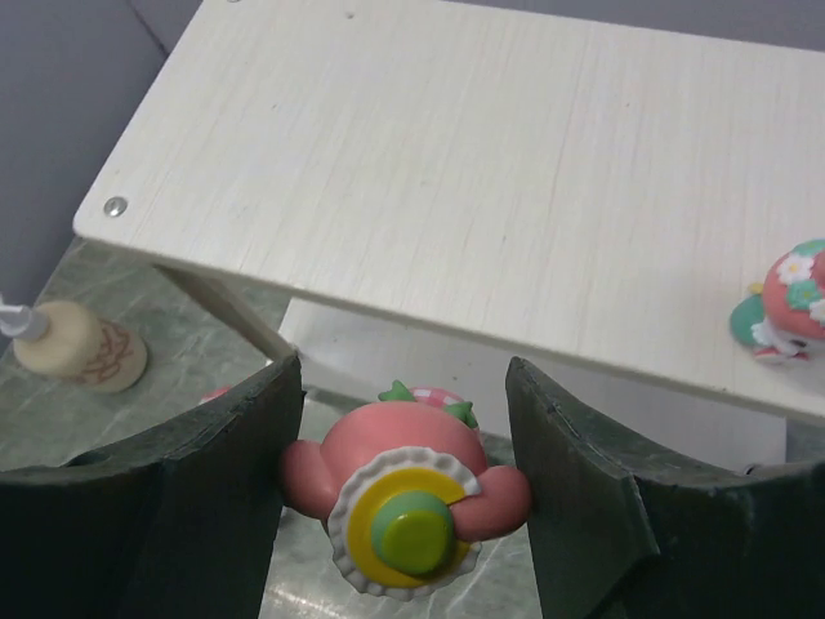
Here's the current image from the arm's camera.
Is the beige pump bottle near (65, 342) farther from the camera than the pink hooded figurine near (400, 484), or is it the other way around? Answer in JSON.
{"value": "beige pump bottle"}

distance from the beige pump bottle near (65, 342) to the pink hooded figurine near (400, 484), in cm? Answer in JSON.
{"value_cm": 52.4}

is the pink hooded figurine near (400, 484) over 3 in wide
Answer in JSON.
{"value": false}

